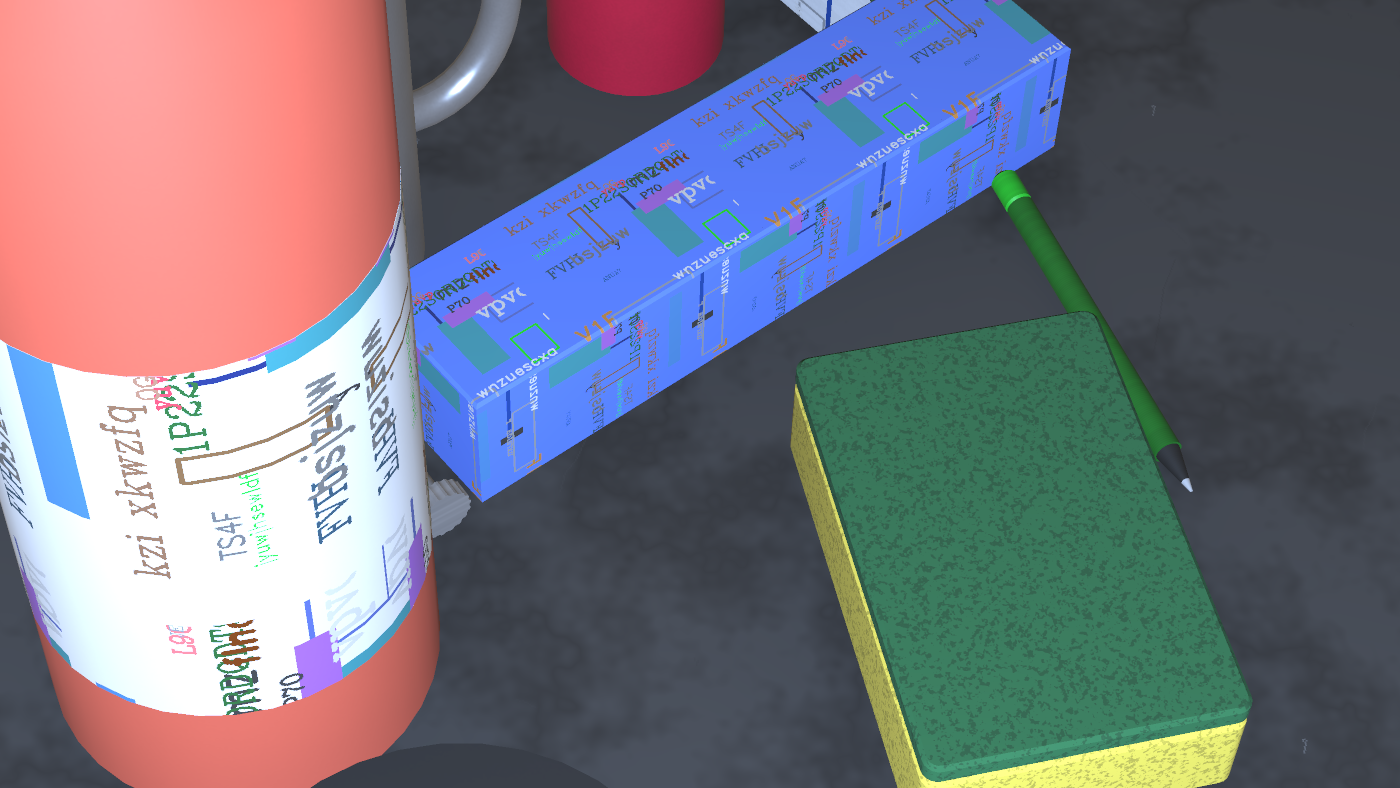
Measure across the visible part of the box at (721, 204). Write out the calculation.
Actual size ≈ 5.6 cm
Endpoints: (669, 119), (788, 311)
Apparent size = √((788 − 669)² + (311 − 119)²) = 226 px
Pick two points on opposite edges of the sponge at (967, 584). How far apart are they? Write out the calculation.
Actual size ≈ 7.8 cm
Endpoints: (846, 622), (1179, 518)
Apparent size = √((1179 − 846)² + (622 − 518)²) = 349 px
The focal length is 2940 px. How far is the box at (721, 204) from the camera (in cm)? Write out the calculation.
Distance from the camera = focal length × actual size / apparent size = 2940 × 5.6 / 226 = 72.8 cm
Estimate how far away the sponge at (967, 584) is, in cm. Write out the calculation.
Distance from the camera = focal length × actual size / apparent size = 2940 × 7.8 / 349 = 65.7 cm
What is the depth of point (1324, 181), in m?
0.764
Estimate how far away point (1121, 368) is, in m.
0.716
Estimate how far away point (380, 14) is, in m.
0.506
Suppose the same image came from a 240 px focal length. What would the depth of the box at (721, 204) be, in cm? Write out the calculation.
Distance from the camera = focal length × actual size / apparent size = 240 × 5.6 / 226 = 5.9 cm
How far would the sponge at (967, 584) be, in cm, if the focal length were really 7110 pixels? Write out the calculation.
Distance from the camera = focal length × actual size / apparent size = 7110 × 7.8 / 349 = 158.9 cm
